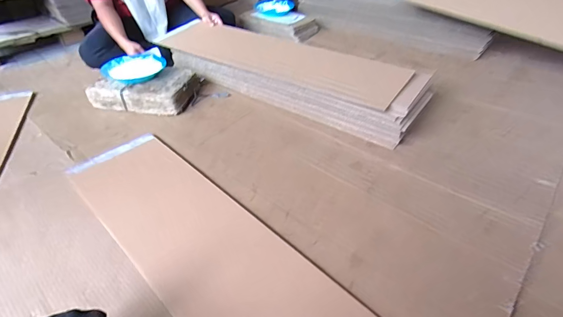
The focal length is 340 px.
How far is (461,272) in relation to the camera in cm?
67.4

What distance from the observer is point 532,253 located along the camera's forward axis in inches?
26.98

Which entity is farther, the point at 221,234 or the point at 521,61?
the point at 521,61

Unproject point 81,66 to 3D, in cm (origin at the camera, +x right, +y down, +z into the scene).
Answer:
(-81.6, -37.7, 137.3)

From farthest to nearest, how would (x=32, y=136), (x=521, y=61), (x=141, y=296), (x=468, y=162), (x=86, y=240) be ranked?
(x=521, y=61), (x=32, y=136), (x=468, y=162), (x=86, y=240), (x=141, y=296)

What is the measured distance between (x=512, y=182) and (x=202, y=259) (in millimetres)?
766

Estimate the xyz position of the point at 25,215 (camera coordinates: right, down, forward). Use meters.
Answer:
(-0.599, 0.133, 0.785)

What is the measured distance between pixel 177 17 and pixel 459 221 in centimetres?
131.9

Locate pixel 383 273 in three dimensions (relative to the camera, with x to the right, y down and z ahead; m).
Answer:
(0.210, 0.236, 0.690)

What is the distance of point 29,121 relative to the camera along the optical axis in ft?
3.532

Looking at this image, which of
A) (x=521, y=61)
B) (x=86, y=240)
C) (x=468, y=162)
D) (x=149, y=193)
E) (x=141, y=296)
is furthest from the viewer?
(x=521, y=61)

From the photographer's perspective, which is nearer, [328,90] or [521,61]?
[328,90]

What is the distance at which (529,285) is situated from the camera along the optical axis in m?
0.636

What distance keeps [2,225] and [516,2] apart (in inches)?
70.65

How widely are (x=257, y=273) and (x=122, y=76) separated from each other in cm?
84.0

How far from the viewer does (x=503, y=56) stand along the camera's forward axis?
50.96 inches

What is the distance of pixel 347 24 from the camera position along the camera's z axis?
1585 mm

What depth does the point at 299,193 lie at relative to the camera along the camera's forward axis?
2.734 feet

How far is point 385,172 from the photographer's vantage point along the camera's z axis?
879mm

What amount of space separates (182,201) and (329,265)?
14.78 inches

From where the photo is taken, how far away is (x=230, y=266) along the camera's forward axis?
27.01 inches

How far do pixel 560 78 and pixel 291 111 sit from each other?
891mm

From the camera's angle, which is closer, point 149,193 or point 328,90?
point 149,193
